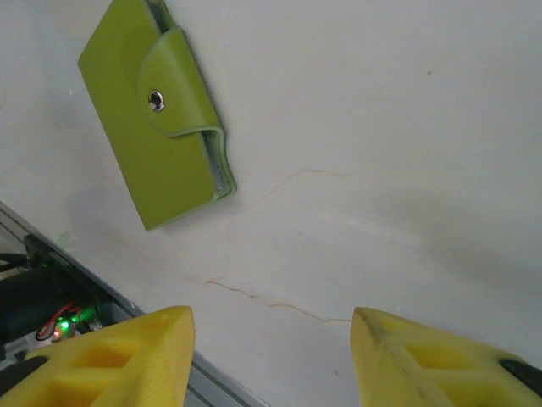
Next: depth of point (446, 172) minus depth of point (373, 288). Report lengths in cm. -2.8 centimeters
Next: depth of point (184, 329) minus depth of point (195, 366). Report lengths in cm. -15.2 centimeters
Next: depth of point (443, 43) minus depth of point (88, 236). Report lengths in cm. -20.8 centimeters
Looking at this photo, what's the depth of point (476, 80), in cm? 8.9 centimeters
